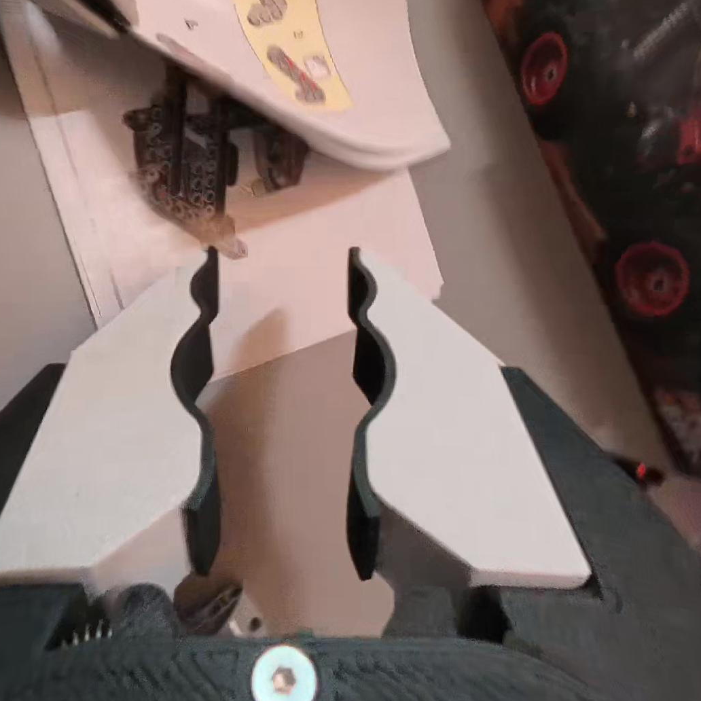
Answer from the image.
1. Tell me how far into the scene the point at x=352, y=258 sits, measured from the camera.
Maybe 12.7 cm.
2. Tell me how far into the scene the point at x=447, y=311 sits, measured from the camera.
Maybe 22.4 cm.
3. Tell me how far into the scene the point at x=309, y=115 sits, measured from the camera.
Maybe 17.1 cm.
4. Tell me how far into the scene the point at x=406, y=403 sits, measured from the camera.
Maybe 8.8 cm.
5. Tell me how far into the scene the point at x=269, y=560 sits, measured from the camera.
Maybe 18.8 cm.
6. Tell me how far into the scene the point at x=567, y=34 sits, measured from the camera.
Maybe 21.3 cm.
